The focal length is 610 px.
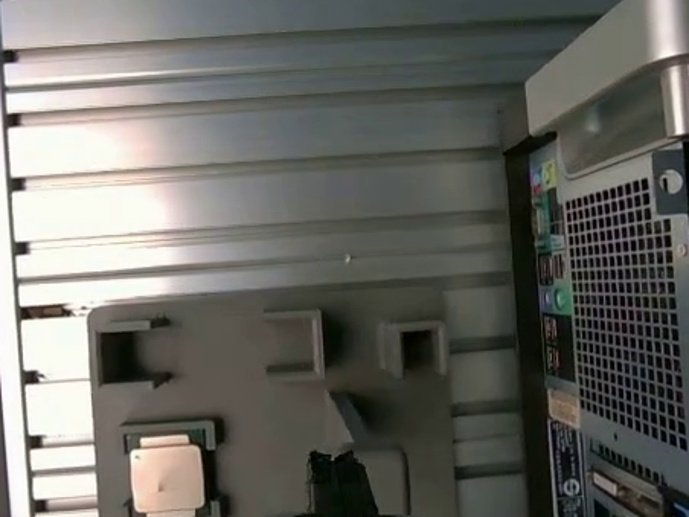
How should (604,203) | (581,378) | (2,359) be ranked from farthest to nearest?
(2,359), (581,378), (604,203)

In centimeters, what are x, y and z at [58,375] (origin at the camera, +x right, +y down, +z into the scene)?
(-17.7, 7.3, 35.8)

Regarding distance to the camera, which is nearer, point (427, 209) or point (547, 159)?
point (547, 159)

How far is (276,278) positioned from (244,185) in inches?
2.38

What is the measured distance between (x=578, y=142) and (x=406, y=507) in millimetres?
197

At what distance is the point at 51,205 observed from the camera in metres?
0.360

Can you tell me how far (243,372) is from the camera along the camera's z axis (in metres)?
0.360

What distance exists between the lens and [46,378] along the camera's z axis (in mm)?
359

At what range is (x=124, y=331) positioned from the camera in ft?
1.159

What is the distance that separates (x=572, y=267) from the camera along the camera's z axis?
328 mm

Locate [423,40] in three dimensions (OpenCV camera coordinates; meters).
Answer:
(0.048, -0.135, 0.385)

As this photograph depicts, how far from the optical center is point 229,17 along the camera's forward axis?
375 millimetres

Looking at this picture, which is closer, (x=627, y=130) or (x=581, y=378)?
(x=627, y=130)

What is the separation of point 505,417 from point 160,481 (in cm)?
21.3

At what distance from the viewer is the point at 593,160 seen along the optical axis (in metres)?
0.299

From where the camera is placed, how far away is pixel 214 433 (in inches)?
13.57

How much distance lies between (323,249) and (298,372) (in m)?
0.082
